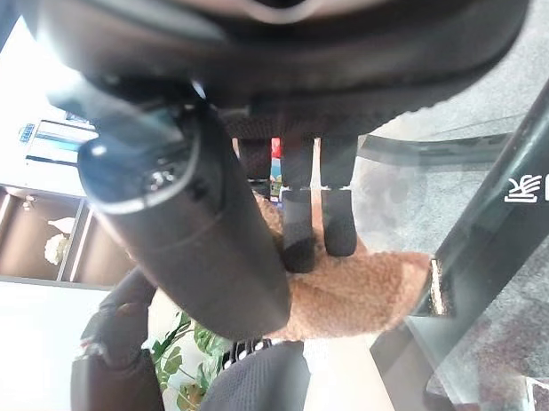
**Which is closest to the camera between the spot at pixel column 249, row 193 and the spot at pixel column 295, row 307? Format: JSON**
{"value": "spot at pixel column 249, row 193"}

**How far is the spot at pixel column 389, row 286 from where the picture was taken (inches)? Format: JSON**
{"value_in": 4.3}

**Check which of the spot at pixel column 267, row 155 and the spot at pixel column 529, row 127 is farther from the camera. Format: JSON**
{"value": "spot at pixel column 529, row 127"}

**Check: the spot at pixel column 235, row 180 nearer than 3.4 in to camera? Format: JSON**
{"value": true}

